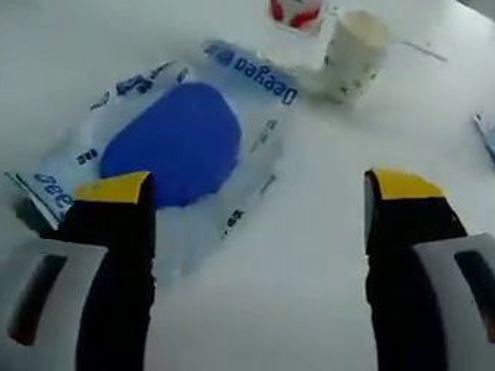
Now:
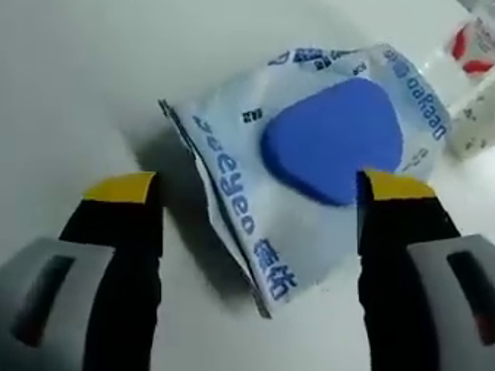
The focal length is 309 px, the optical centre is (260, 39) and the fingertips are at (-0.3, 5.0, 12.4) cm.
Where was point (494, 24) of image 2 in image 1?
out of view
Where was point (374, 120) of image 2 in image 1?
[205, 115]
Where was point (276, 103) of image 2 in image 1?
[105, 138]
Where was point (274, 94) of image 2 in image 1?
[102, 131]
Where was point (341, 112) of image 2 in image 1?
[171, 121]
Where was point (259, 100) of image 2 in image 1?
[90, 142]
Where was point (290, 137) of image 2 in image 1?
[125, 160]
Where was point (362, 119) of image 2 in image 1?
[192, 119]
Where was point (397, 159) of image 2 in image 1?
[236, 142]
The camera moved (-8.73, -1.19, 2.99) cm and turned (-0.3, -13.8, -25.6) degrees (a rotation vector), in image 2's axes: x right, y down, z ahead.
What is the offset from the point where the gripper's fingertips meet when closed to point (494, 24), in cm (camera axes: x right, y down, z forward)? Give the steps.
In image 1: out of view, so can't triangulate
Depth by eye ≈ 20.8 cm
Right of the camera ≈ 19.9 cm
Down from the camera ≈ -1.3 cm
Offset = (right, down, depth) − fingertips = (19.9, -1.3, 20.8) − (-0.3, 5.0, 12.4) = (20.2, -6.3, 8.4) cm
Between the fingers? no
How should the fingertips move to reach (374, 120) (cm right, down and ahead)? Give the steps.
In image 1: (205, 115)
Lens distortion: too large to triangulate
Depth by eye ≈ 19.2 cm
Right of the camera ≈ 7.6 cm
Down from the camera ≈ 5.5 cm
Offset = (right, down, depth) − fingertips = (7.6, 5.5, 19.2) − (-0.3, 5.0, 12.4) = (7.9, 0.5, 6.8) cm
Between the fingers? no
